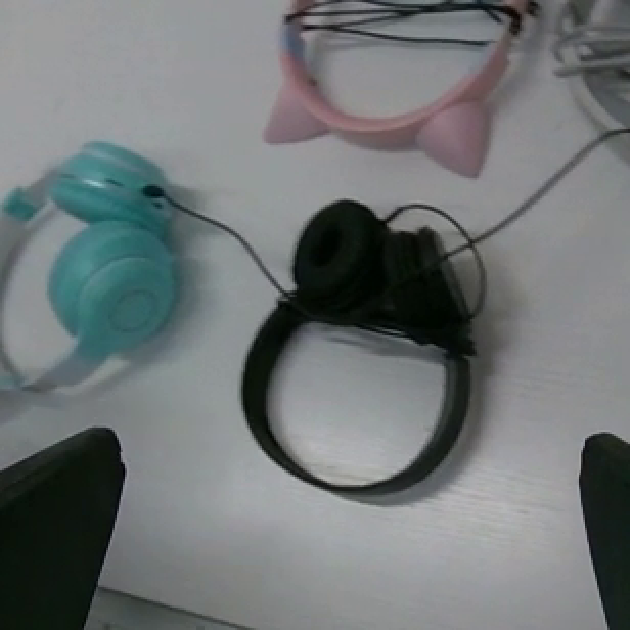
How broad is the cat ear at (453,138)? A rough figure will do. 4 centimeters, roughly.
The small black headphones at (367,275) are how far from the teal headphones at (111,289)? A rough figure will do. Looks like 17 centimeters.
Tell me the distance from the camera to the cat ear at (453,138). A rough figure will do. Approximately 51 centimeters.
